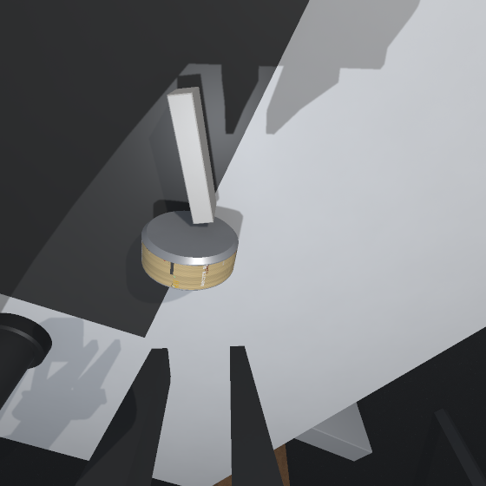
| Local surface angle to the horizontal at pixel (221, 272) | 47 deg |
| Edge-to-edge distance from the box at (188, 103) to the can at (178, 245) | 0.6 cm |
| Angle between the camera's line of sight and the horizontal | 57 deg |
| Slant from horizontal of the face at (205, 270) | 23 deg |
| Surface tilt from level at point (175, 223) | 90 deg |
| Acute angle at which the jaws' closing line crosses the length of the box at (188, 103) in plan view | 84 deg |
